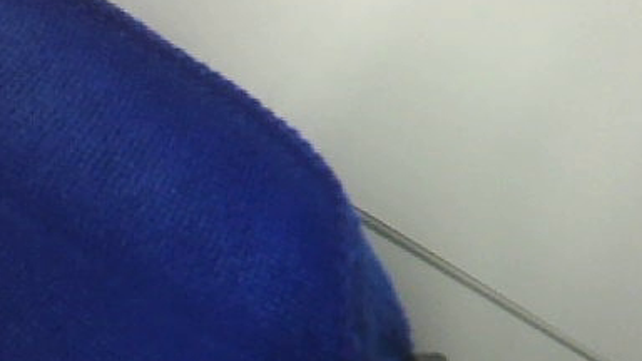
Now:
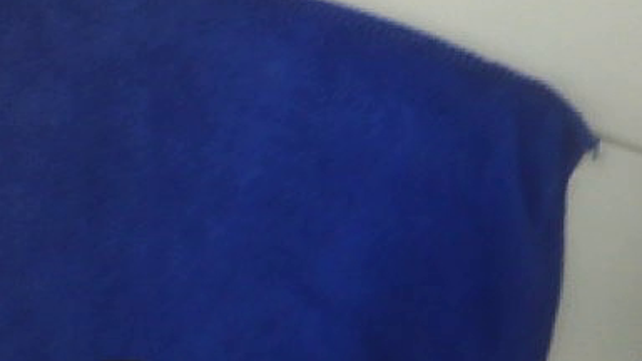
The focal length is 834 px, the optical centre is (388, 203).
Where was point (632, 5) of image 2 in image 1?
[620, 176]
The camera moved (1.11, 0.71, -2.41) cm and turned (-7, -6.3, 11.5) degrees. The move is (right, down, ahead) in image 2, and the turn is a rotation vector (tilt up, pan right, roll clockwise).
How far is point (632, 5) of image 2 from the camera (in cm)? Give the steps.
Match in image 1: (620, 176)
Lens distortion: small
With the camera's turn undone = (620, 176) rotated by (7, 6.3, -11.5) degrees = (705, 13)
Shift in x = 705 - 632 = 73 px
Pixels from centre = 705 - 388 = 317 px
Depth = (focal length * move right - pixels from centre * move ahead) / shift = (834 * 1.11 - 317 * (-2.41)) / 73 = (925.74 - (-763.97)) / 73 = 1689.71 / 73 = 23.1 cm
